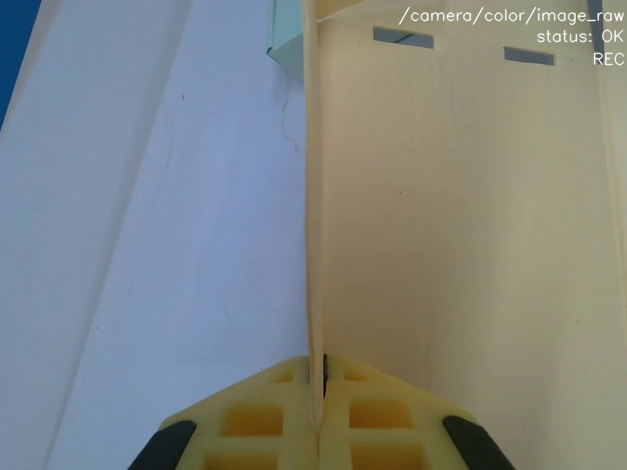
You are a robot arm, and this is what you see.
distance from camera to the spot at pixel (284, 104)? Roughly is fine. 29 cm
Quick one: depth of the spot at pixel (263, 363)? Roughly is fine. 24 cm
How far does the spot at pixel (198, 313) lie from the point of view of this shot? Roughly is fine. 30 cm
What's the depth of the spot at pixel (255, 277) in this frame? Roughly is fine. 26 cm
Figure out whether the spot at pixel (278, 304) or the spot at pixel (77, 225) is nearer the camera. the spot at pixel (278, 304)
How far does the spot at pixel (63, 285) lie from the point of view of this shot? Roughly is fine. 42 cm
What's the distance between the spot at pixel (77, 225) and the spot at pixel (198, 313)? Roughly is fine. 21 cm
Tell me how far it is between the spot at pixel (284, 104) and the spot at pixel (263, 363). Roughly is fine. 18 cm
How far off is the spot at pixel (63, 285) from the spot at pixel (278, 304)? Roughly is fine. 30 cm
